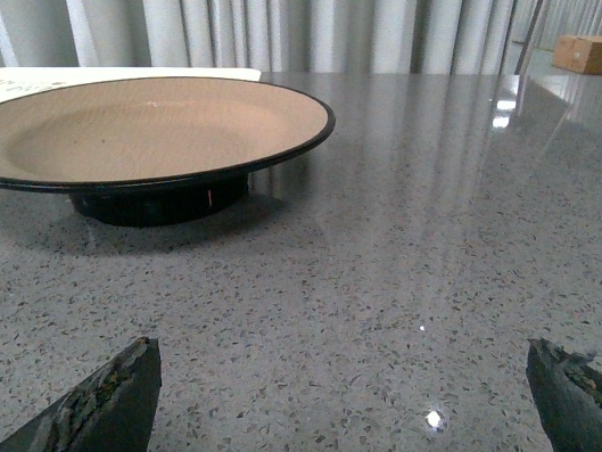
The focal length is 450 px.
Prompt: Distance between pixel (283, 233) and the plate at (137, 132) please
(Unit: m) A rough figure will do.
Response: Around 0.16 m

Prompt: what is distance of the plate at (137, 132) to the camera
(Unit: m) A rough figure will do.
Response: Around 0.34 m

Prompt: Compare the depth of pixel (162, 253) and pixel (301, 376); which is closer to the camera?
Response: Pixel (301, 376)

